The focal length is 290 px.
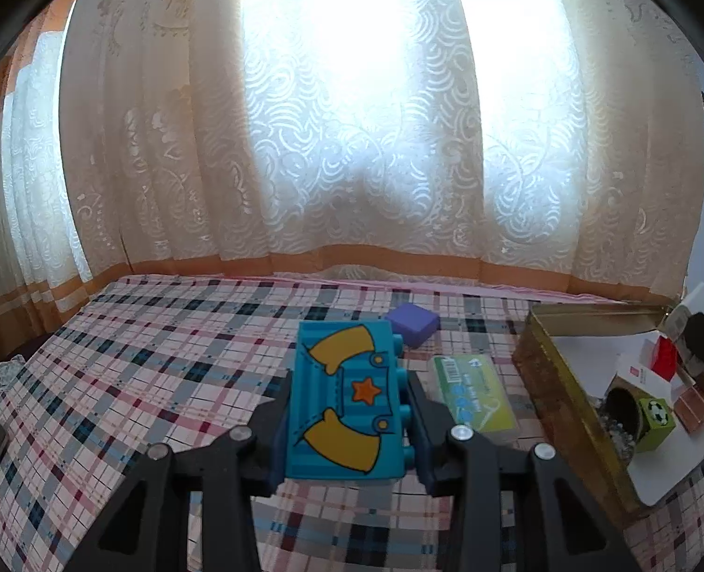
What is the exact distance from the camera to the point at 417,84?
9.47 inches

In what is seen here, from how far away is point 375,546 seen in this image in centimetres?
10.2

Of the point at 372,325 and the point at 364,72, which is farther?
the point at 364,72

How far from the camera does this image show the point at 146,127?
0.290 m

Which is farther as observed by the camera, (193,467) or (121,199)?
(121,199)

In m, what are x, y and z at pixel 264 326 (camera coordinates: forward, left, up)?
(0.283, 0.090, -0.041)

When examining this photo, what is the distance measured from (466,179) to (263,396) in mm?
290

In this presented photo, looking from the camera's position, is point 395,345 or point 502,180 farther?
point 502,180

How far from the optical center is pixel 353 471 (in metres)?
0.074

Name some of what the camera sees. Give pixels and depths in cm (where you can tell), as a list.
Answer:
- plaid cloth [148,361]: 23.0 cm
- green football cube [657,422]
- teal toy brick [345,401]: 9.1 cm

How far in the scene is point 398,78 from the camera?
0.249 metres

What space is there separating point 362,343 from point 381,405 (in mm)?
26

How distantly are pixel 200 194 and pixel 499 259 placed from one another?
0.404 meters

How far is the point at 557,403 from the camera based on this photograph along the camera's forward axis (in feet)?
0.479

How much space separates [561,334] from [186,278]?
49.7cm

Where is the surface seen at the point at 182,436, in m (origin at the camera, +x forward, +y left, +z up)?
(0.160, 0.124, -0.107)

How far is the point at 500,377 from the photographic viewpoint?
20.8 cm

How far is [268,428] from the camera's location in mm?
77
